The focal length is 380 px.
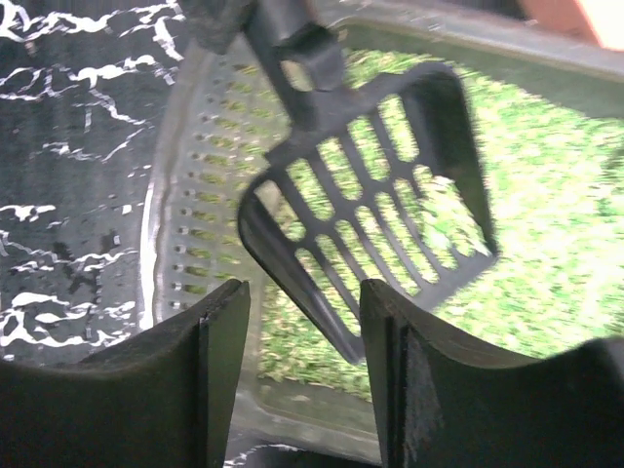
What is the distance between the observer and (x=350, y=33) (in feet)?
0.696

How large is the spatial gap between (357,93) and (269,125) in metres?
0.090

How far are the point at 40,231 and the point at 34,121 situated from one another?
0.078 meters

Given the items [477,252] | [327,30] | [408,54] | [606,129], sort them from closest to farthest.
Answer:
[327,30]
[477,252]
[408,54]
[606,129]

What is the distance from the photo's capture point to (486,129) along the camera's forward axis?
268mm

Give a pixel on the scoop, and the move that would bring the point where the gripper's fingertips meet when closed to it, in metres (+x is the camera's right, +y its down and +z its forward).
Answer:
(370, 205), offset (0.033, -0.031, 0.013)

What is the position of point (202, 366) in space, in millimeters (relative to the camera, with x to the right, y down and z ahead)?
(-29, 34, 101)

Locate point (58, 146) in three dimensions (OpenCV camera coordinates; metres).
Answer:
(-0.182, -0.065, 0.270)

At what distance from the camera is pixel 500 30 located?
0.187 meters

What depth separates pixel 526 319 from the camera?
0.906ft

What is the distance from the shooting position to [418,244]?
17.2 centimetres

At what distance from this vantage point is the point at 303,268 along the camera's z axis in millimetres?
159

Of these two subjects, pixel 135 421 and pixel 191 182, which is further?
pixel 191 182

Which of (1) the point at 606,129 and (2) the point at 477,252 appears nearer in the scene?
(2) the point at 477,252

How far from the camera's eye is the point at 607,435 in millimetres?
29

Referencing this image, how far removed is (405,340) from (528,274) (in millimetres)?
230

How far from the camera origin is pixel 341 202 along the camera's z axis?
0.515 ft

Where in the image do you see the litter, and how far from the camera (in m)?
[556,245], 0.271 m

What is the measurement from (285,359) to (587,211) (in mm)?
237
